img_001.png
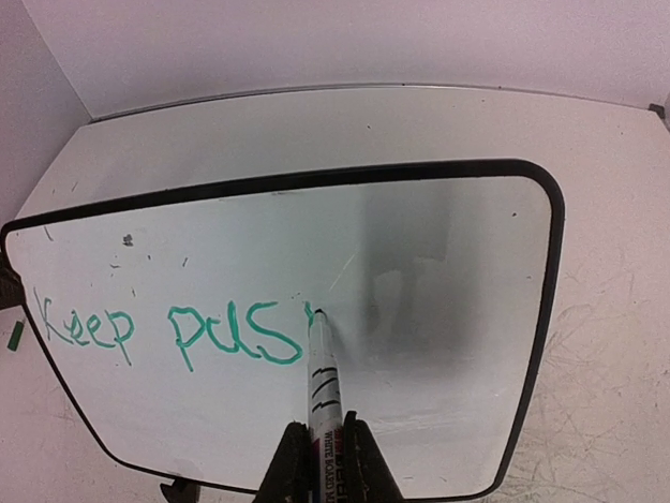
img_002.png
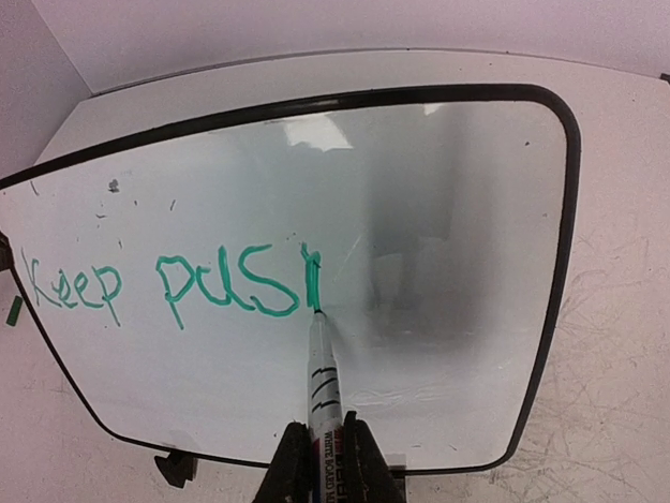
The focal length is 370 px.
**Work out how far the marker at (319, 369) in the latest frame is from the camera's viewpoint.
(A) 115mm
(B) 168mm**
A

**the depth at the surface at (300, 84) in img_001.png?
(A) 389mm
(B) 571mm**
B

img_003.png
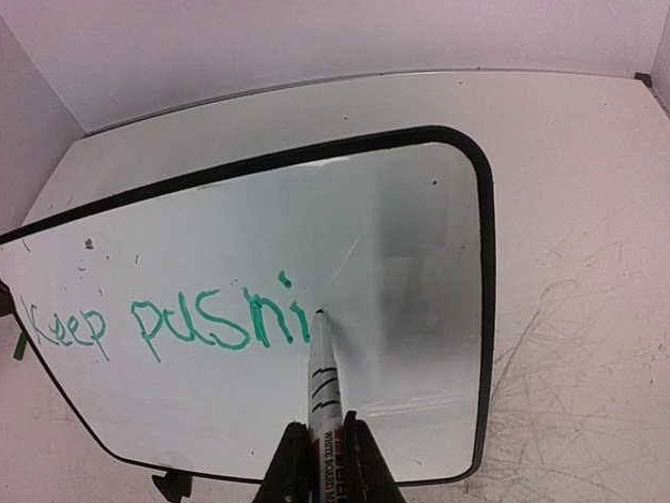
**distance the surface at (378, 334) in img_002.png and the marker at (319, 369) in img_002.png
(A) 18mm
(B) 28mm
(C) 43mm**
C

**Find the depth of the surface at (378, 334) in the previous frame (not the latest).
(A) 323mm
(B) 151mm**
B

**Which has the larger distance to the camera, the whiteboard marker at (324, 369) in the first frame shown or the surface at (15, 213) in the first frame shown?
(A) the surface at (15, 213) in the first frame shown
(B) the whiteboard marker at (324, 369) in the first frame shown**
A

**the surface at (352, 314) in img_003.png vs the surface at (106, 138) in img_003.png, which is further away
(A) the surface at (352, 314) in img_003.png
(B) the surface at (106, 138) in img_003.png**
B

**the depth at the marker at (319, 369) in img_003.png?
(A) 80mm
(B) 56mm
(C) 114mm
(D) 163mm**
C

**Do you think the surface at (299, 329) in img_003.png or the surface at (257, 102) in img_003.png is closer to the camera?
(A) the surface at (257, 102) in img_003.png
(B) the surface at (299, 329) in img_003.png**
B

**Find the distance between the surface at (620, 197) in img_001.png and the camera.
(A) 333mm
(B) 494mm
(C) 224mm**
A

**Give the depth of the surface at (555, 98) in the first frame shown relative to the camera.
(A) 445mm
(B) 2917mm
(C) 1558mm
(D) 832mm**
A

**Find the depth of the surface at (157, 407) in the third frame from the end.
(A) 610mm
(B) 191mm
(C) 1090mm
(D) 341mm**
B

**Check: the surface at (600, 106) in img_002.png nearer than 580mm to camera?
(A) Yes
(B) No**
A

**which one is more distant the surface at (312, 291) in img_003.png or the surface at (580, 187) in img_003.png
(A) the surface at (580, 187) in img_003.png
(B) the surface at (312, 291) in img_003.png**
A

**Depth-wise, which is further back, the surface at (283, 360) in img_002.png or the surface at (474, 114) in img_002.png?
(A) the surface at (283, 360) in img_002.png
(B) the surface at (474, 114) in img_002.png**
A

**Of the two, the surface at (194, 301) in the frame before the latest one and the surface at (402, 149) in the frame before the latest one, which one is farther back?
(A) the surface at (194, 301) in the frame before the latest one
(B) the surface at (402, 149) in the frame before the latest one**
A

